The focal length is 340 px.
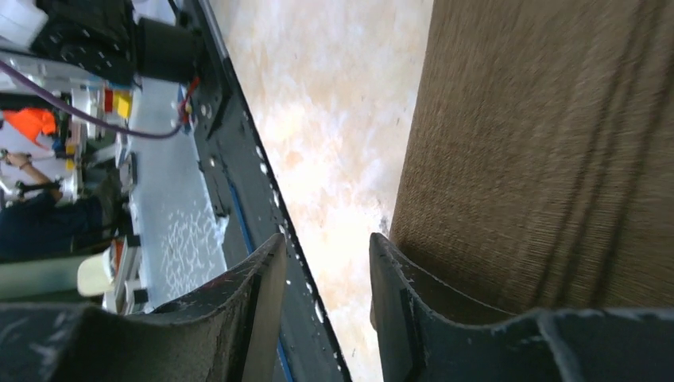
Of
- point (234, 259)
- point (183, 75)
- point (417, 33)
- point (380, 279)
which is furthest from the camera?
point (183, 75)

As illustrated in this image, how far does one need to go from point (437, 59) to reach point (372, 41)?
0.221ft

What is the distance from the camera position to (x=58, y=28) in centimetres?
28.1

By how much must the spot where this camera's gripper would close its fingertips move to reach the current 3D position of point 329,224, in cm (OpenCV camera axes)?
(-0.1, -0.1, 7.3)

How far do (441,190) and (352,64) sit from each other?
111 mm

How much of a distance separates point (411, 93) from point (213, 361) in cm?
14.7

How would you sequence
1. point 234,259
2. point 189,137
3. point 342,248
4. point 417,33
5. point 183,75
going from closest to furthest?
point 417,33 < point 342,248 < point 234,259 < point 183,75 < point 189,137

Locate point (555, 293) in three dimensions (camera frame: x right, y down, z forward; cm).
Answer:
(6.4, 2.9, 10.0)

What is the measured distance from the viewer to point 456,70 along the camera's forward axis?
0.12 metres

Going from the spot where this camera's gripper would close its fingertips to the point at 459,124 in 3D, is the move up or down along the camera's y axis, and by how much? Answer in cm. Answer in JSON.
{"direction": "up", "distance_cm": 4.4}

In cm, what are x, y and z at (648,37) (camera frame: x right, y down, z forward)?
(8.6, -4.3, 9.4)

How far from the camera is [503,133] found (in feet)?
0.35

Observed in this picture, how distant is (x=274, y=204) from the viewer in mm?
275

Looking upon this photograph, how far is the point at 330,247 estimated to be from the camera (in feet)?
0.73

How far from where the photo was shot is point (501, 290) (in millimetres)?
110

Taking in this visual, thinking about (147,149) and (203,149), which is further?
(147,149)

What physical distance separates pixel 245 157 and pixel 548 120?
0.26 m

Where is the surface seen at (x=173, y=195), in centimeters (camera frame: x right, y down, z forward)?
(-23.7, 0.3, 49.5)

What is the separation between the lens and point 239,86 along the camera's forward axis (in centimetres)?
33.2

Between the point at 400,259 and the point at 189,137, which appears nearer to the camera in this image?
the point at 400,259

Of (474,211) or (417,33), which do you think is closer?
(474,211)

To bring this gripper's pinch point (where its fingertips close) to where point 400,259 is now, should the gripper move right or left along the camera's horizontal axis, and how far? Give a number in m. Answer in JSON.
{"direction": "right", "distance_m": 0.024}

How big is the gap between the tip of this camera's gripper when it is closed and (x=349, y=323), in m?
0.08

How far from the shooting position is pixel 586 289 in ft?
0.31

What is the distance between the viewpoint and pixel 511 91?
10.7cm

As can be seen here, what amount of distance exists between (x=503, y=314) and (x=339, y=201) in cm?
15.1

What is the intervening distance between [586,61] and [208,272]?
379 mm
